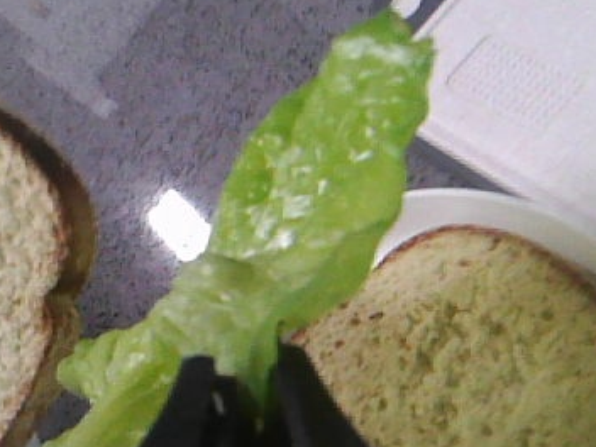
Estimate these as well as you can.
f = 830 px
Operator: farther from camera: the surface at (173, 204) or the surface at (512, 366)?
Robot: surface at (173, 204)
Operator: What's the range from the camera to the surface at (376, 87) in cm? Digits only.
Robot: 14.0
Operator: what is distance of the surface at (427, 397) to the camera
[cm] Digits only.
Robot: 22.1
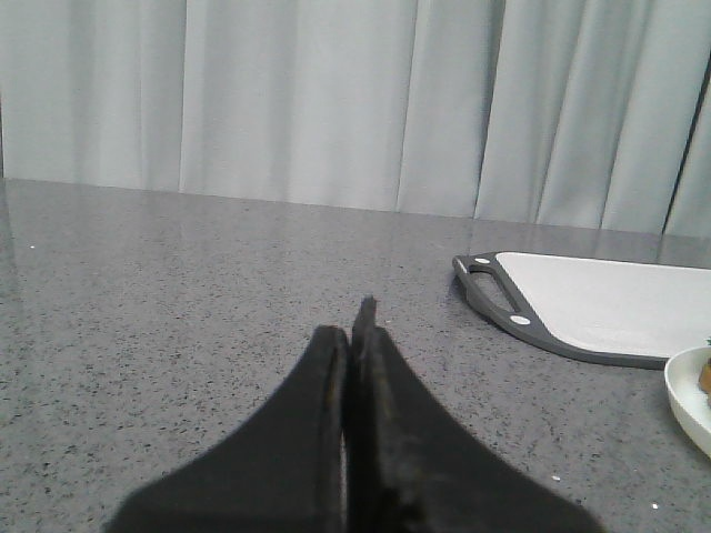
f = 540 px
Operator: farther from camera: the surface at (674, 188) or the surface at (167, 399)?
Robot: surface at (674, 188)
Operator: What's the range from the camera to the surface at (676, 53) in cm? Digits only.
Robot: 73.1
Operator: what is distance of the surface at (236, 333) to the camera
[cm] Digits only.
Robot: 38.7
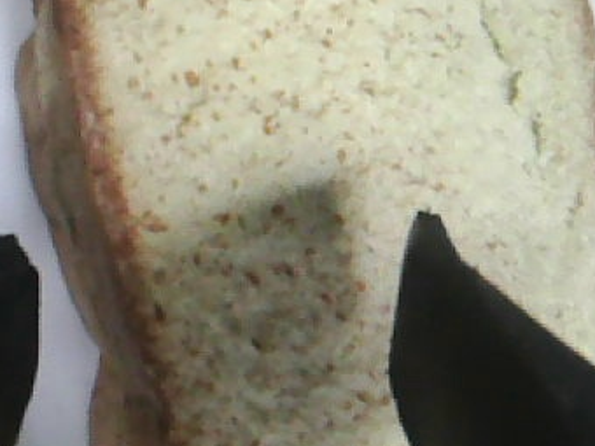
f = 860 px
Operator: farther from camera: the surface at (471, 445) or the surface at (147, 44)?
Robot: surface at (147, 44)
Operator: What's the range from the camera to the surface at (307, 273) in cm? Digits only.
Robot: 14.3
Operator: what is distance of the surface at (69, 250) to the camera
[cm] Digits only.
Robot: 14.5
